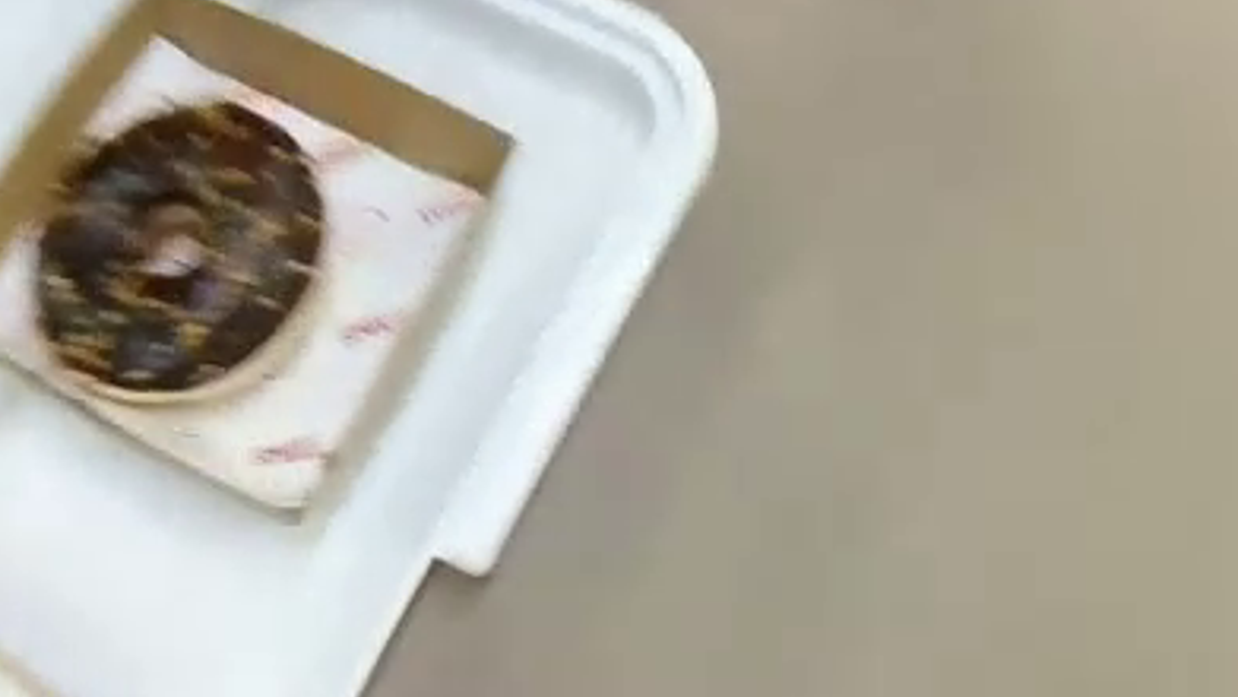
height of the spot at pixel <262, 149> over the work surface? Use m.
Its height is 0.038 m.
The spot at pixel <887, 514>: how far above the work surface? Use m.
Its height is 0.000 m.
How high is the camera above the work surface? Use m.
It's 0.331 m up.
